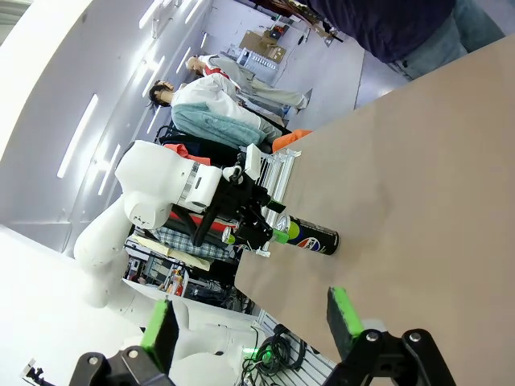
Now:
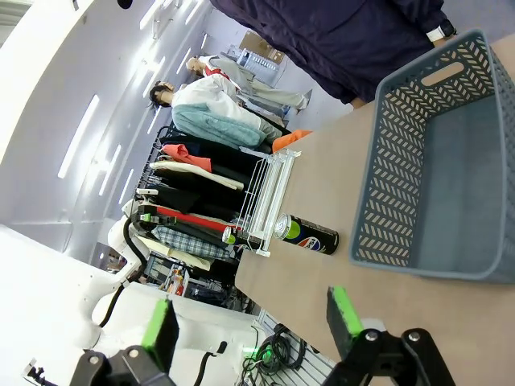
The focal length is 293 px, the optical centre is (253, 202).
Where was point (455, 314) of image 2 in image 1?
[455, 315]
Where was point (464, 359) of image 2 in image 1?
[465, 360]
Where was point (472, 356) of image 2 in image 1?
[473, 358]
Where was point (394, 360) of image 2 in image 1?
on the gripper
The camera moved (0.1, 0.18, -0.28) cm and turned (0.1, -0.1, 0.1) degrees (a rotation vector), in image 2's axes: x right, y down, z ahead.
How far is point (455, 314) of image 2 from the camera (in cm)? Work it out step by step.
In image 1: (455, 315)
Lens distortion: too large to triangulate
Estimated depth ~ 33.6 cm
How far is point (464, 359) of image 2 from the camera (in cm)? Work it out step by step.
In image 1: (465, 360)
Lens distortion: too large to triangulate
Estimated depth ~ 27.9 cm
